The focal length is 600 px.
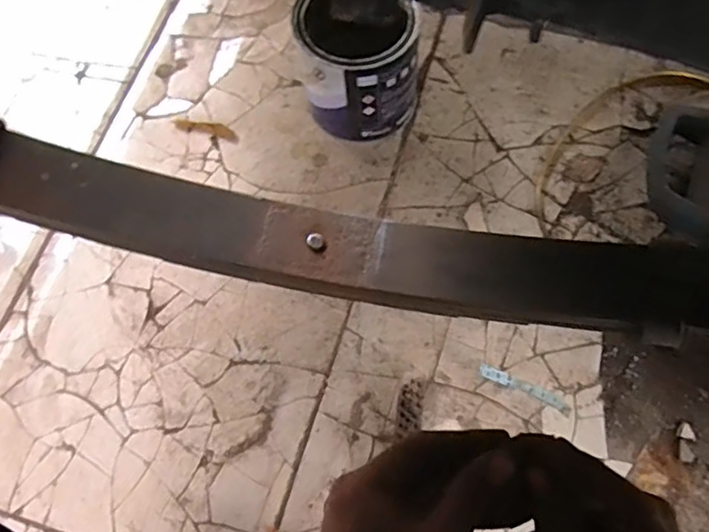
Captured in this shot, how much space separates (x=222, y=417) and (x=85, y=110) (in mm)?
478

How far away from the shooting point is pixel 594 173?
2.450 ft

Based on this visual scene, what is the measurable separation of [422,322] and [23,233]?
507 mm

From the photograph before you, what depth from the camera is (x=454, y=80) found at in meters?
0.802

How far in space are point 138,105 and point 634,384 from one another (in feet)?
2.385

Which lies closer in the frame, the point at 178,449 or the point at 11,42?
the point at 178,449

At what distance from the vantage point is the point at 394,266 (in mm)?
475

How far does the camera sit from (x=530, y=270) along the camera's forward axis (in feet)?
1.524

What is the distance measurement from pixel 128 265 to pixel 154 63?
301 millimetres

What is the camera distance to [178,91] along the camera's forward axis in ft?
2.719

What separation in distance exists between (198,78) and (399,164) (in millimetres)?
309

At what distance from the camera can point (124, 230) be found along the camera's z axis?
48.4 cm

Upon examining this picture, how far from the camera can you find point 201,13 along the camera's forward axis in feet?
2.857

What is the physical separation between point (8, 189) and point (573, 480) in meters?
0.434

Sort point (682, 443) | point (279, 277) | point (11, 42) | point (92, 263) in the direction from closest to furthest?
point (279, 277)
point (682, 443)
point (92, 263)
point (11, 42)

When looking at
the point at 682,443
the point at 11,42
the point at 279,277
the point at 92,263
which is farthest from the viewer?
the point at 11,42

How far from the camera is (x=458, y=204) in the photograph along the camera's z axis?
2.457 feet

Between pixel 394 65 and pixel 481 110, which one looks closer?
pixel 394 65

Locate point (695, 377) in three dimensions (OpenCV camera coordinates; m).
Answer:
(0.393, 0.129, 0.671)

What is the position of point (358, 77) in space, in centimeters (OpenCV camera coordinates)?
(0.4, -21.1, 66.3)

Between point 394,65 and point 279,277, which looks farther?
point 394,65

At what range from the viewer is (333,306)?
2.358 feet

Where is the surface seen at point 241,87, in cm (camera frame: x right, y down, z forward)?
(-15.6, -24.6, 82.4)
